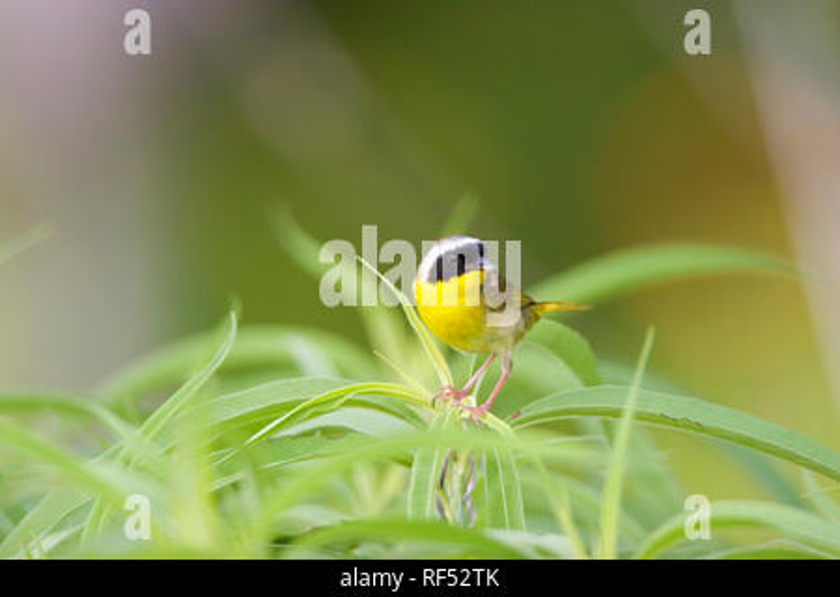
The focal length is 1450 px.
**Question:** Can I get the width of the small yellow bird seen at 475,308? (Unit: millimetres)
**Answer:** 40 millimetres

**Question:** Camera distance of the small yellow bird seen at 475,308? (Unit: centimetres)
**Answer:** 62.4 centimetres

